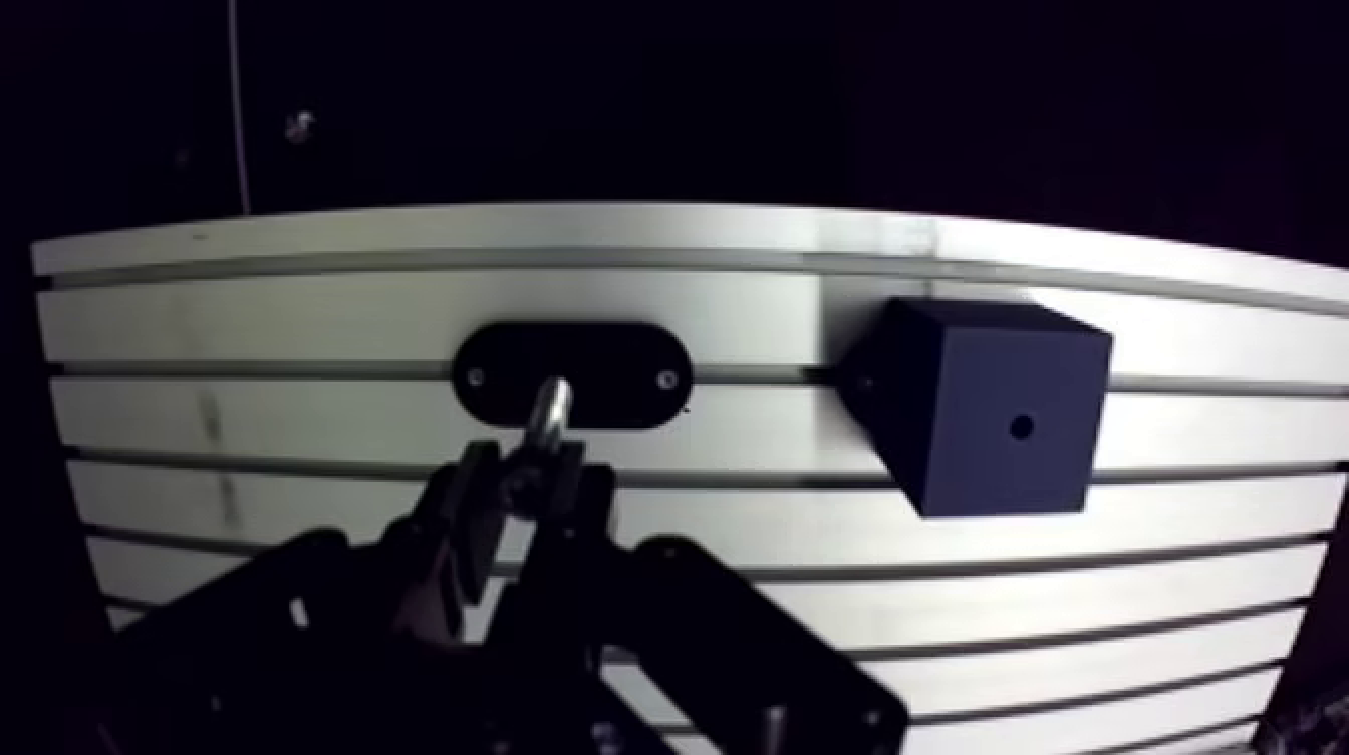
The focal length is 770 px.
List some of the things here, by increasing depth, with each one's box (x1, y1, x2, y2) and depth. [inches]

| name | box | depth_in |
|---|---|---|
| dark block with hole | [837, 299, 1112, 518] | 10.5 |
| black oval plate | [452, 321, 693, 430] | 12.7 |

